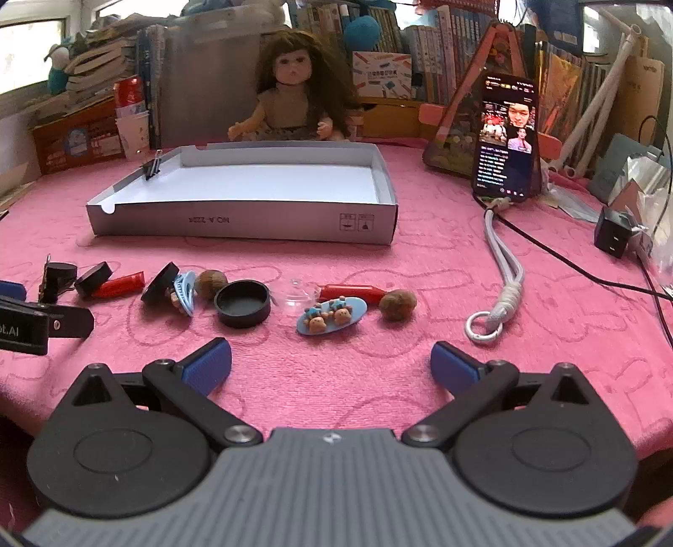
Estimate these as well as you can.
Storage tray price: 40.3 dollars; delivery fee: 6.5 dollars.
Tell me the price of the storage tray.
The storage tray costs 40.3 dollars.
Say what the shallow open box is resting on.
The shallow open box is on a pink cloth.
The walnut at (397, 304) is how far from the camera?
18 cm
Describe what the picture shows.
A gripper reaches over a pink-covered table with small objects in a row, an open shallow box, a lit phone, and a long-haired doll in front of shelves of books.
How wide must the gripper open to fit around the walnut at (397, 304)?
2 cm
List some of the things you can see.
Doll, open box, phone, books, white cord, walnuts, black round lid
